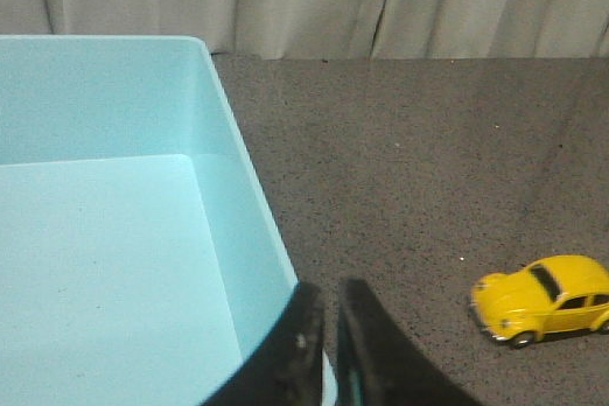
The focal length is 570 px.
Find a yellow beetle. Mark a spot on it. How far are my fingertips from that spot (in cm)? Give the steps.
Where the fingertips would meet: pixel (327, 350), depth ≈ 11.6 cm
Yellow beetle: pixel (564, 292), depth ≈ 35.9 cm
Forward = object depth - fingertip depth = 35.9 - 11.6 = 24.3 cm
Right of the fingertips ≈ 14.6 cm
Down from the fingertips ≈ 3.2 cm
Distance = √(forward² + right² + down²) = √(24.3² + 14.6² + 3.2²) = 28.5 cm
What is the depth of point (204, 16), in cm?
61.7
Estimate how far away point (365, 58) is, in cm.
70.3
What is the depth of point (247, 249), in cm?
30.5
